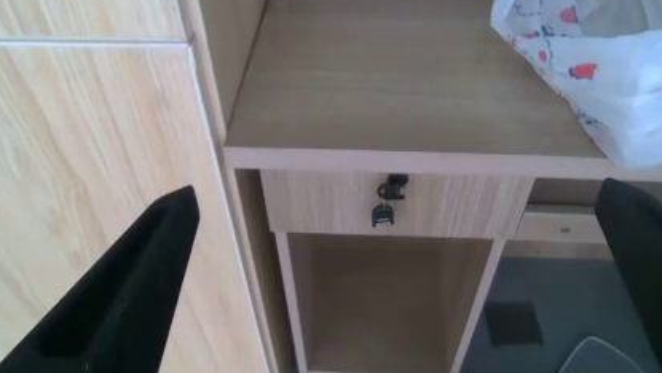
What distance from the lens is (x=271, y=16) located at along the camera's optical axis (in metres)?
0.69

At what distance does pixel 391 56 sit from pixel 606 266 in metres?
0.87

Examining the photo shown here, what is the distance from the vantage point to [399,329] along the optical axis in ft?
3.24

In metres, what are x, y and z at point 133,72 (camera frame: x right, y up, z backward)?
(-0.168, 0.095, -0.460)

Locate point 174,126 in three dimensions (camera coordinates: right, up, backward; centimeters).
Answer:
(-14.5, 5.4, -49.9)

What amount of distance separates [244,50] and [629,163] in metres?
0.41

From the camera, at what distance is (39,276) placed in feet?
2.21

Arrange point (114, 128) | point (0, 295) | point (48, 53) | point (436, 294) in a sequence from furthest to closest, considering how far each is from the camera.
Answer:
point (436, 294)
point (0, 295)
point (114, 128)
point (48, 53)

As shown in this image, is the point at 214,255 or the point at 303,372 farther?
the point at 303,372

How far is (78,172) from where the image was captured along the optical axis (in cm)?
54.5

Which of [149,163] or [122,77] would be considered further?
[149,163]

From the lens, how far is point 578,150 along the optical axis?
1.675 ft

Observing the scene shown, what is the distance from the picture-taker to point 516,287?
3.770ft

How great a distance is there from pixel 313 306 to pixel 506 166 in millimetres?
599

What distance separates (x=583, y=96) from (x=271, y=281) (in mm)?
465

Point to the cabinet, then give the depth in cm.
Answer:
(11, 166), 54.1 cm

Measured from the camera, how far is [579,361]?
3.409 feet

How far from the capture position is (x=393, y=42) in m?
0.64
